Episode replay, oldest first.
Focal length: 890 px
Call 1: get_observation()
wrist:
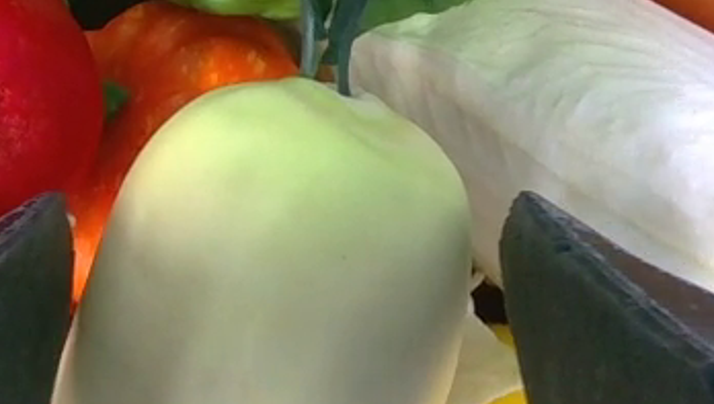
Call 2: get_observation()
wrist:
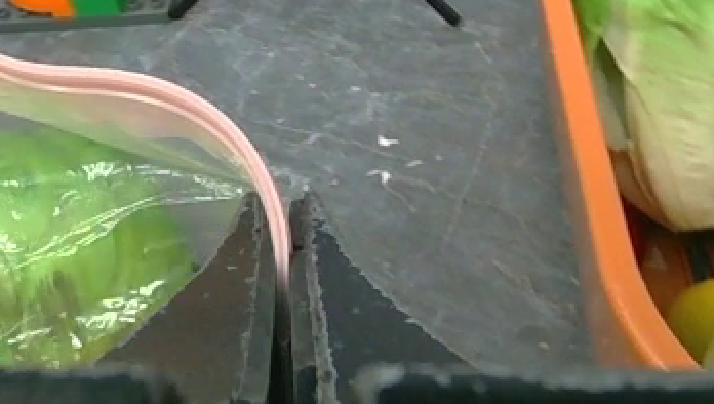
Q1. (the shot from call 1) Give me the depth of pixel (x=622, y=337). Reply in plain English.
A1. It's 10 centimetres away.

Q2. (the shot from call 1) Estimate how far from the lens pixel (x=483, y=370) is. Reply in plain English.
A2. That's 19 centimetres.

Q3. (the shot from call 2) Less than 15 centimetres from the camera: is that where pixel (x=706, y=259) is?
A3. No

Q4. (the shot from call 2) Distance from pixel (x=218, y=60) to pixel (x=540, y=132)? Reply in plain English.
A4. About 20 centimetres apart.

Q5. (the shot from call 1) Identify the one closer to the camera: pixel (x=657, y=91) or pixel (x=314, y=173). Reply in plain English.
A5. Pixel (x=314, y=173) is nearer the lens.

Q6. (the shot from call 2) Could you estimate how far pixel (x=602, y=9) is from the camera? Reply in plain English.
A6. 30 centimetres.

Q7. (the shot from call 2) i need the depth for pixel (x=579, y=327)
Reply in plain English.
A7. 41 centimetres from the camera.

